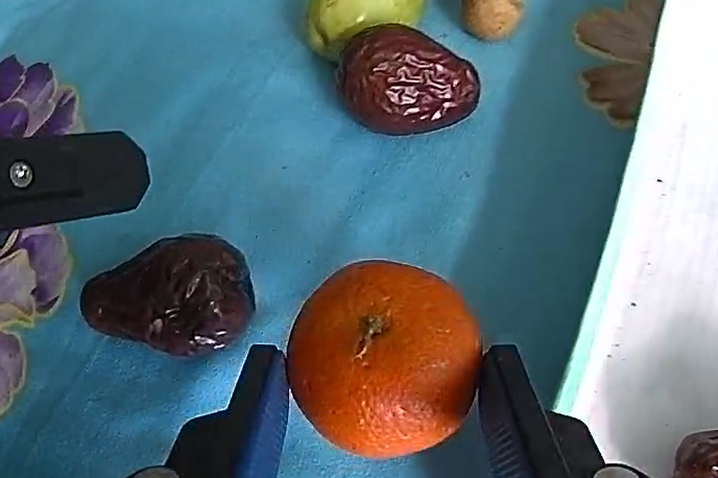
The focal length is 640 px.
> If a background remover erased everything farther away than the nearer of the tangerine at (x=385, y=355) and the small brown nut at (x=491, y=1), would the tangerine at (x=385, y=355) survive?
Yes
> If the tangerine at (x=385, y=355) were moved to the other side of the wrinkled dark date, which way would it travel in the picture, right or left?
Left
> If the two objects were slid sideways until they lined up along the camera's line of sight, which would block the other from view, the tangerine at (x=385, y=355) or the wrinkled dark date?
The tangerine
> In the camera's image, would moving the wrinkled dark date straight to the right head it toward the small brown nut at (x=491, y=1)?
Yes
